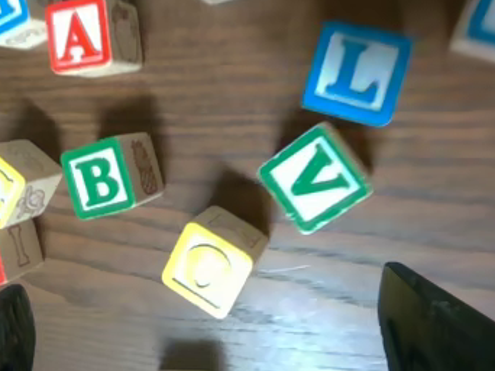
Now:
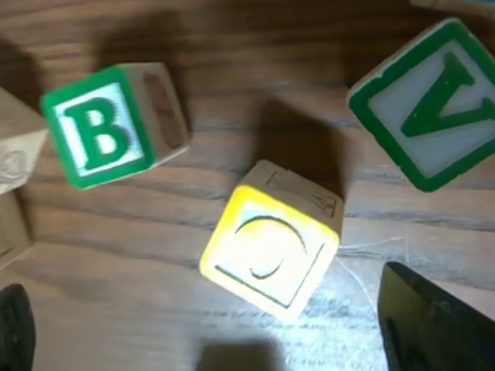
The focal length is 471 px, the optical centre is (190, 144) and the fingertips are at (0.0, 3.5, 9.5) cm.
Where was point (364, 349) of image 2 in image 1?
[280, 349]
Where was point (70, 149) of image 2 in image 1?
[78, 191]
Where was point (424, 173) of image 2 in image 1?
[303, 219]
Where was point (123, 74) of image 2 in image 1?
[117, 142]
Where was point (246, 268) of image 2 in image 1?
[192, 280]
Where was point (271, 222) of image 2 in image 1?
[209, 248]
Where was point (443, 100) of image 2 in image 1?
[315, 173]
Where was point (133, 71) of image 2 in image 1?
[124, 140]
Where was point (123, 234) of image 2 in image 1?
[113, 255]
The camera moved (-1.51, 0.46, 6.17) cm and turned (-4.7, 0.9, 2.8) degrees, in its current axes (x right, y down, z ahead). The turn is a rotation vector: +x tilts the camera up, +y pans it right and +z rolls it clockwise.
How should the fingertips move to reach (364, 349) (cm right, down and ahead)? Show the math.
In image 1: (280, 349)
Lens distortion: small
Without the rotation = (280, 349) rotated by (4.7, -0.9, -2.8) degrees = (278, 300)
Disparity in x = 278 − 364 = -86 px
Pixels from centre = 278 − 190 = 88 px
Depth = (focal length × move right − pixels from centre × move ahead) ÷ disparity = (471 × (-1.51) − 88 × 6.17) ÷ (-86) = (-711.21 − 542.96) ÷ (-86) = -1254.17 ÷ (-86) = 14.6 cm
Right of the camera = (x − centre x) × depth ÷ focal length = (364 − 190) × 14.6 ÷ 471 = 5.4 cm
Down from the camera = (y − centre y) × depth ÷ focal length = (349 − 144) × 14.6 ÷ 471 = 6.4 cm
From the fingertips = (right, down, depth) − fingertips = (5.4, 6.4, 14.6) − (0.0, 3.5, 9.5) = (5.4, 2.9, 5.1) cm
Between the fingers? no
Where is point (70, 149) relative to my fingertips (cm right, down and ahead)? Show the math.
In image 1: (78, 191)
Lens distortion: small
Without the rotation = (78, 191) rotated by (4.7, -0.9, -2.8) degrees = (72, 158)
Disparity in y = 158 − 149 = 9 px, too small to triangulate
Estimated depth ≈ 13.8 cm
Right of the camera = (x − centre x) × depth ÷ focal length = (70 − 190) × 13.8 ÷ 471 = -3.5 cm
Down from the camera = (y − centre y) × depth ÷ focal length = (149 − 144) × 13.8 ÷ 471 = 0.1 cm
From the fingertips = (right, down, depth) − fingertips = (-3.5, 0.1, 13.8) − (0.0, 3.5, 9.5) = (-3.5, -3.4, 4.3) cm
Between the fingers? no
